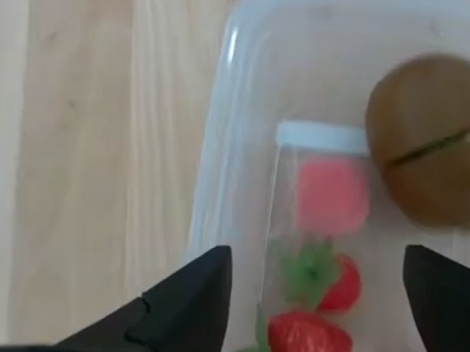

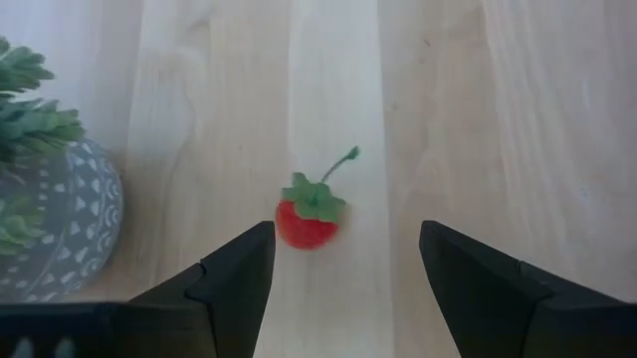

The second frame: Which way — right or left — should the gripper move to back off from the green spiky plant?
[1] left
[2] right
[2]
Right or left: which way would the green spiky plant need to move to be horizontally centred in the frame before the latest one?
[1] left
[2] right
[1]
